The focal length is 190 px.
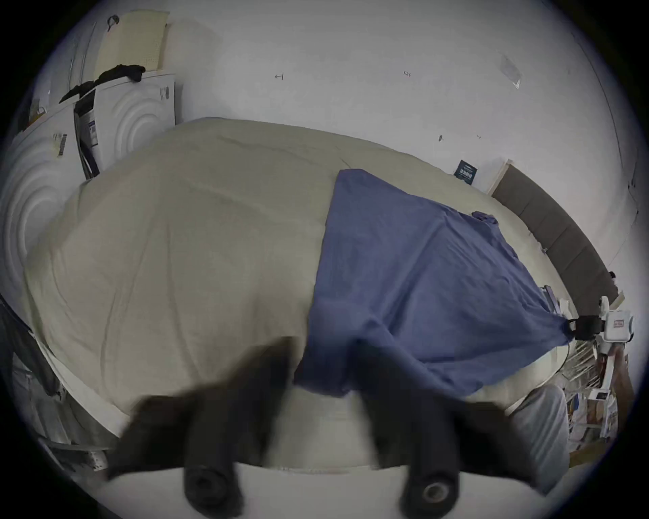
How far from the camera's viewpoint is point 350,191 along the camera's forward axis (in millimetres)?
359

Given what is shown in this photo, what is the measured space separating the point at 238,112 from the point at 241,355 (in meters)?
1.207

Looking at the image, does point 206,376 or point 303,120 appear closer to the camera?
point 206,376

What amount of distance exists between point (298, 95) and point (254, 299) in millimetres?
1077

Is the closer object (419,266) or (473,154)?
(419,266)

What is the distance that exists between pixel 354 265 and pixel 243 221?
6.52 inches

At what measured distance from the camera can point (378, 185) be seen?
395 millimetres

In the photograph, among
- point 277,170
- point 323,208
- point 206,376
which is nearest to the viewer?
point 206,376

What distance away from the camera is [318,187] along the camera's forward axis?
35.9cm

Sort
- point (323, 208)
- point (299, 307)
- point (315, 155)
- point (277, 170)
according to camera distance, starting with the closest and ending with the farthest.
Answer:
point (299, 307) → point (323, 208) → point (277, 170) → point (315, 155)

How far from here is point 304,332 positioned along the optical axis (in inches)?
6.95

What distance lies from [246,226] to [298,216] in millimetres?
80

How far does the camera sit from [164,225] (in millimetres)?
217

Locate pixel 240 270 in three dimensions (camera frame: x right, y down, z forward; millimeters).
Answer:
(-96, 12, 203)

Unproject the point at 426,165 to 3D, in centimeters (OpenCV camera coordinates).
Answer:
(55.4, -52.1, 87.0)

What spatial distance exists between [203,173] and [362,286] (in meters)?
0.377

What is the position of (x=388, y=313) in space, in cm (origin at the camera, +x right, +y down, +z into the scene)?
(7.3, 6.1, 20.6)

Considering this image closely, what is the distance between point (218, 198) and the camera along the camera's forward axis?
0.277 meters

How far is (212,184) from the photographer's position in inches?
11.78

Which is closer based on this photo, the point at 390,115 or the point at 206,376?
the point at 206,376

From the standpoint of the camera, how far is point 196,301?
0.166 m

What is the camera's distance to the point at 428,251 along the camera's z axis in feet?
0.836

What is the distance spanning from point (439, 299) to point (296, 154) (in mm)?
479
